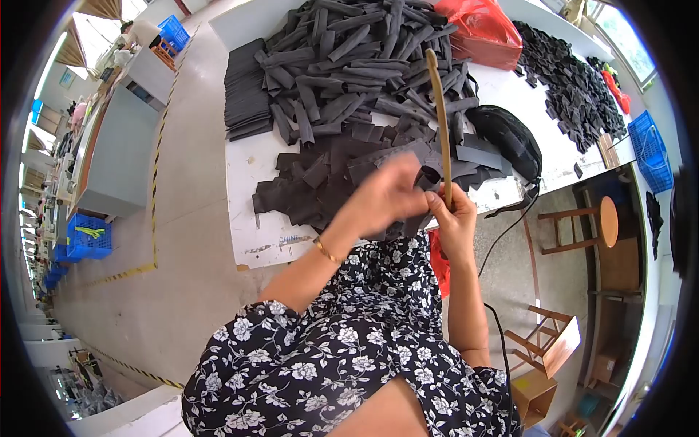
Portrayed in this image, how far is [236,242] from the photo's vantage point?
55.5 cm

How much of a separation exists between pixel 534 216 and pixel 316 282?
1636 mm

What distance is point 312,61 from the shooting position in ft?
1.661

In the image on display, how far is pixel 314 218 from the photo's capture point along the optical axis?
0.523 meters

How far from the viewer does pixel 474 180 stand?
50.6 centimetres

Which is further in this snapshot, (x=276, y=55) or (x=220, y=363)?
(x=276, y=55)

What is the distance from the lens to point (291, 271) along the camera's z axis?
0.338m

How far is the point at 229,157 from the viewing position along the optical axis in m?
0.598

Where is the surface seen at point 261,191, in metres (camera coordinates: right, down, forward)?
(-0.228, -0.080, 0.562)

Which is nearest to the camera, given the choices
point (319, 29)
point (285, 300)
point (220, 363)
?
point (220, 363)

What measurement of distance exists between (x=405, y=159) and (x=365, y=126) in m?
0.263

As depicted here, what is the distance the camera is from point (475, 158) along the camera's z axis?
495 millimetres

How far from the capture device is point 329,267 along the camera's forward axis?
1.095 feet

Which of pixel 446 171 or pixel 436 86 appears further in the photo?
pixel 446 171

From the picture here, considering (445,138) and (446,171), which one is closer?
(445,138)

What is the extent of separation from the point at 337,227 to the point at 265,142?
1.399ft

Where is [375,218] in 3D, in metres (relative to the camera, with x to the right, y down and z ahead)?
(0.038, -0.004, 0.304)

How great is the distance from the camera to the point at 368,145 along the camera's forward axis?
0.489 meters

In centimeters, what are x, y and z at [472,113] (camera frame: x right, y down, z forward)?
(37.3, -32.3, 53.9)

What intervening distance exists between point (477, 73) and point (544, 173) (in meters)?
0.437

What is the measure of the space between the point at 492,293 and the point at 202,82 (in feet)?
11.095

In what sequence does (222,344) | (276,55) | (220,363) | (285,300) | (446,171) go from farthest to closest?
(276,55), (285,300), (446,171), (222,344), (220,363)

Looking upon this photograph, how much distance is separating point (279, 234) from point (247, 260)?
114 mm
